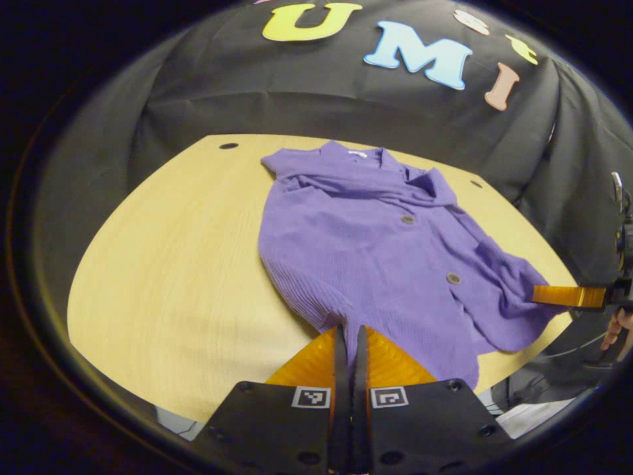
From where this photo was taken, how far away is the table at x=179, y=264? Use a full sentence.
The scene depth at the table at x=179, y=264 is 237 mm.

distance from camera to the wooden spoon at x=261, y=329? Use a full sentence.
No wooden spoon in view, so I can't say.

Give the pixel coordinates of a purple cardigan.
x=384, y=257

